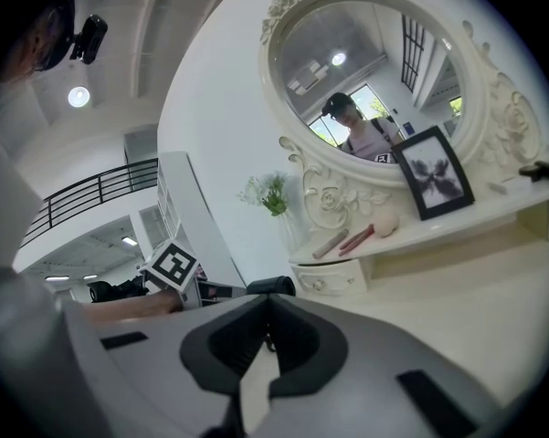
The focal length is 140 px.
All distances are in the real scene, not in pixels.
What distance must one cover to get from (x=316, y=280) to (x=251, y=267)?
27.32 inches

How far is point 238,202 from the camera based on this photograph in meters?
0.742

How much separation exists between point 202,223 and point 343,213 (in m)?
1.015

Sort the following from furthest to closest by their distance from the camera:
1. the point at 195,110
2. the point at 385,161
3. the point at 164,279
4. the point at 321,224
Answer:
1. the point at 195,110
2. the point at 321,224
3. the point at 385,161
4. the point at 164,279

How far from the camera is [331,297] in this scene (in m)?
0.262

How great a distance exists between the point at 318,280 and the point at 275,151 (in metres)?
0.429

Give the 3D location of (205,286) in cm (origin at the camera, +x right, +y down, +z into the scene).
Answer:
(-11.3, 11.3, 20.0)

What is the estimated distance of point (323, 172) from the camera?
0.339 metres

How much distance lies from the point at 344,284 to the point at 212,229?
1.040m

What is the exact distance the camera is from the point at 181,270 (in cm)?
17.6

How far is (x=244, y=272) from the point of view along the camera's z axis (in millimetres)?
1006

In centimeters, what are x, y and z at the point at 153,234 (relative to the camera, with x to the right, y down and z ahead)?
(-290.4, 36.8, 263.4)

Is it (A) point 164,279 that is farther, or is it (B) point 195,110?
(B) point 195,110

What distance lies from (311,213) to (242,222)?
48.4cm

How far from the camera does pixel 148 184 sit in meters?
2.476

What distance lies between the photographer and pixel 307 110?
0.319 meters

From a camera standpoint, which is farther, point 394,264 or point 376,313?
point 394,264

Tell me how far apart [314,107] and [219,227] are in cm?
98.8

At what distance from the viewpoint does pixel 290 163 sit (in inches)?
17.26

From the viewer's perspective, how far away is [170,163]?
0.965 m

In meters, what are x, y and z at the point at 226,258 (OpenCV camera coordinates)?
(-0.389, 0.320, 1.048)

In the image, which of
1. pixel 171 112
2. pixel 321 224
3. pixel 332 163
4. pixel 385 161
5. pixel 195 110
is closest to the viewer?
pixel 385 161

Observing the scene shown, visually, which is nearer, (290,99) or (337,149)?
(337,149)
